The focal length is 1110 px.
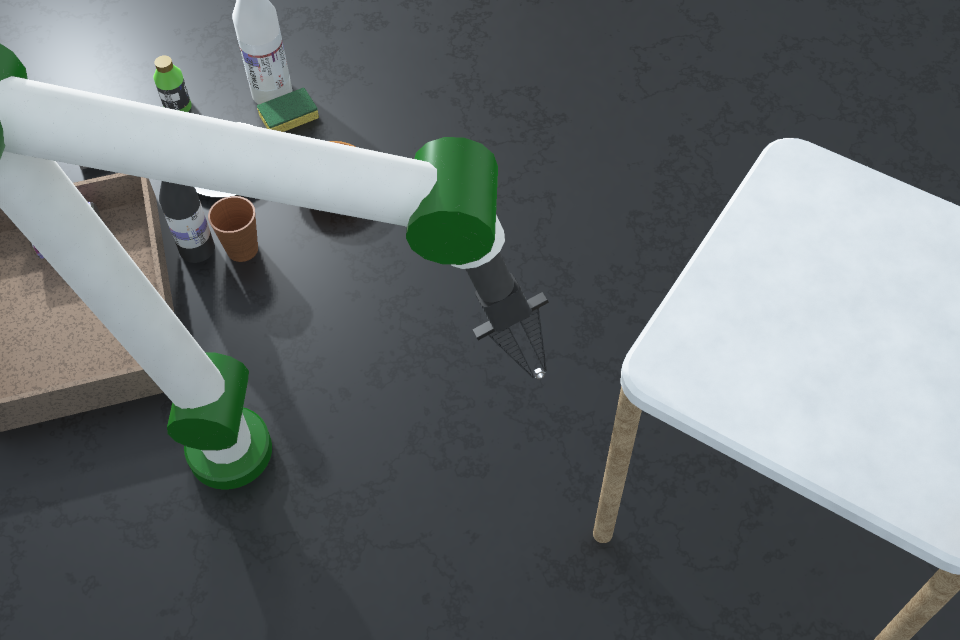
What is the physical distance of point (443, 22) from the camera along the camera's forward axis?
218.0cm

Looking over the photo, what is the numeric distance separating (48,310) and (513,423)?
0.781 metres

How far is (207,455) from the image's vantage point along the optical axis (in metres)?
1.610

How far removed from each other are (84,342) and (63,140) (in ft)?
2.544

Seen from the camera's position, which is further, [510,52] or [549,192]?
[510,52]

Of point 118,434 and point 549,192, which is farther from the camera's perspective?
point 549,192

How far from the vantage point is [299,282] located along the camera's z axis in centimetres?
183.9

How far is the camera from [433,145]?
120.9 centimetres

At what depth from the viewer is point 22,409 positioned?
1.659 metres

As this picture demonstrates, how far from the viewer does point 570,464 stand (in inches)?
65.02

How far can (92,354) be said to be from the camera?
1761 mm

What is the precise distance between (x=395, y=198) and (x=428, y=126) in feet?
2.932

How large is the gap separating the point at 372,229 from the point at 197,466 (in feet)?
1.691

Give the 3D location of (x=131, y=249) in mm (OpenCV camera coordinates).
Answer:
(-587, -119, 1875)

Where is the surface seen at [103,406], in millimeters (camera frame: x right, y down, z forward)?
(-579, 133, 1711)

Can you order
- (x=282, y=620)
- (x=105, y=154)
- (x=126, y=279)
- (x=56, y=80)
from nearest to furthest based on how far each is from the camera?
(x=105, y=154) → (x=126, y=279) → (x=282, y=620) → (x=56, y=80)

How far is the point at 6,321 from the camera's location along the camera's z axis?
70.76 inches
